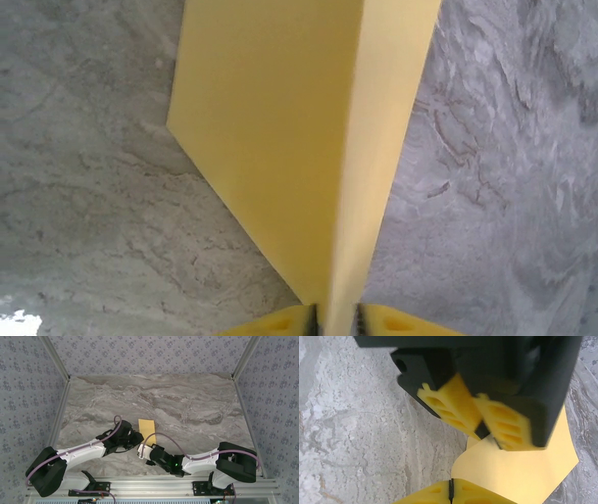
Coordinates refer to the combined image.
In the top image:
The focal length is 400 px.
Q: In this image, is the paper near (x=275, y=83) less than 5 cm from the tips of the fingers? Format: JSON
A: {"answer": false}
